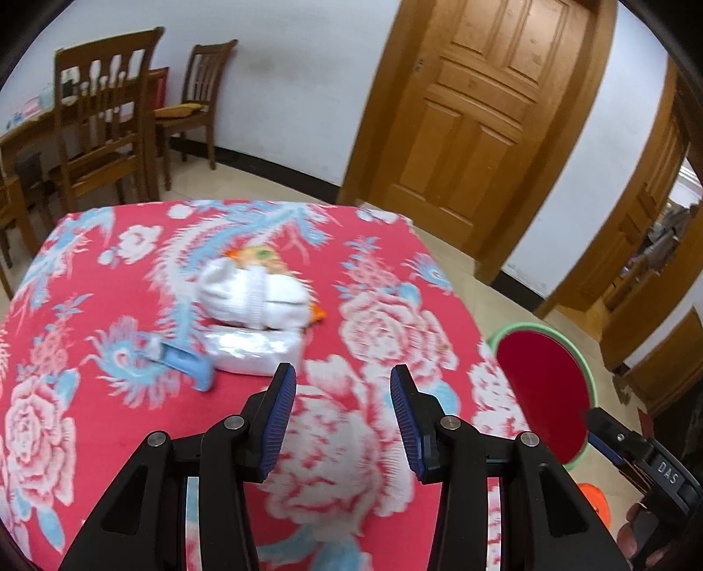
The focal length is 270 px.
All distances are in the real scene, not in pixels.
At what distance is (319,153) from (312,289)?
52.96 inches

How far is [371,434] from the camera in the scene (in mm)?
182

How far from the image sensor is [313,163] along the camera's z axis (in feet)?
4.573

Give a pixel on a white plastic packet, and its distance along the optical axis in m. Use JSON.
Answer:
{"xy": [253, 352], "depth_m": 0.172}

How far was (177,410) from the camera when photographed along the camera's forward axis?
0.152m

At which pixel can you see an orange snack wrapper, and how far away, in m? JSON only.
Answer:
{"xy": [259, 257], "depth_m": 0.243}

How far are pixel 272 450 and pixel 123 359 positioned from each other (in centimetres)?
17.6

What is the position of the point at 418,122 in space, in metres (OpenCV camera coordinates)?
(0.395, -0.959, 1.195)

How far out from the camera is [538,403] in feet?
1.298

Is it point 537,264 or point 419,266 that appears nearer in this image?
point 419,266

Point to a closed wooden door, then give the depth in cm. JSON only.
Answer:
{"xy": [475, 110], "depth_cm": 102.1}

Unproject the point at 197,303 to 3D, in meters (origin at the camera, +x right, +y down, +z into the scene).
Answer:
(-0.132, 0.002, 0.216)

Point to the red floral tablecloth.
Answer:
(110, 431)

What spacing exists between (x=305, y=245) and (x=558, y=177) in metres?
1.270

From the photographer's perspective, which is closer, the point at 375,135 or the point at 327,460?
the point at 327,460

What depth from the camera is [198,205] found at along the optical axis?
1.028ft

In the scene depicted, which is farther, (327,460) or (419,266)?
(419,266)

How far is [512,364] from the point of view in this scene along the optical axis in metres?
0.413

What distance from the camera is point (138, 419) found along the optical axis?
0.136 meters

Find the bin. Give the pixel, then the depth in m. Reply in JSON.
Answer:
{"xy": [527, 327], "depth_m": 0.362}

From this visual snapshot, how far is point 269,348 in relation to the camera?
0.176m

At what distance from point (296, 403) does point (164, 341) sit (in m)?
0.110
